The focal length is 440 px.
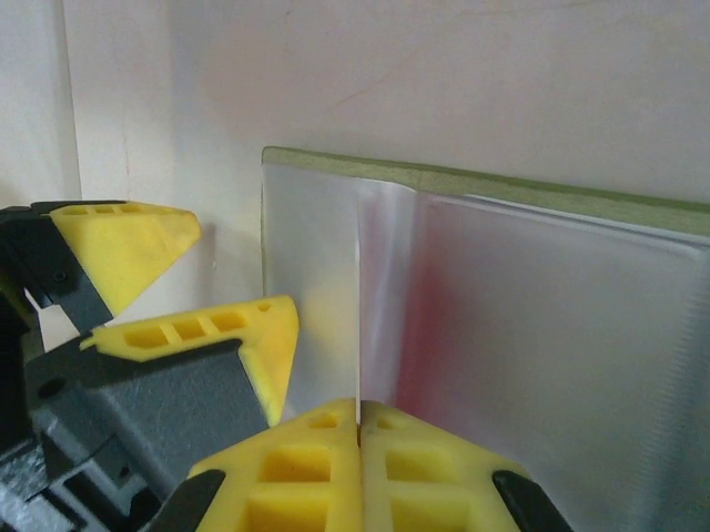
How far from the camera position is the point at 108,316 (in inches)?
8.33

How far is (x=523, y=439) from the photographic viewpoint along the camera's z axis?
107 mm

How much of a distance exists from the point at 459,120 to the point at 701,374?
73 mm

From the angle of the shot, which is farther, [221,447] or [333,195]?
[333,195]

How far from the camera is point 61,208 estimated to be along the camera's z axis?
0.642 feet

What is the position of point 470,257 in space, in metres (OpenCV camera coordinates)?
(0.030, -0.002, 0.111)

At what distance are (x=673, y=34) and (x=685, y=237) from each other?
35mm

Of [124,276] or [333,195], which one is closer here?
[333,195]

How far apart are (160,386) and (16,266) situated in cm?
12.0

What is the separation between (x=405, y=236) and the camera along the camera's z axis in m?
0.127

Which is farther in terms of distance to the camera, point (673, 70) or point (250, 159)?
point (250, 159)

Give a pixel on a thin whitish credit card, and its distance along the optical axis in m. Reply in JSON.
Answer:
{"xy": [359, 306], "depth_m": 0.141}

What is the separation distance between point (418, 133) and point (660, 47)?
5.6 cm

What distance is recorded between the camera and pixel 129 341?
0.384 feet

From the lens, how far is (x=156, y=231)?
0.211m

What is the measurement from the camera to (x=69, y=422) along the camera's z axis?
0.099 m

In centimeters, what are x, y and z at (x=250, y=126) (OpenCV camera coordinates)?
(-4.4, -6.0, 18.7)

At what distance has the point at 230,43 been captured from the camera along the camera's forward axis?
0.192 m
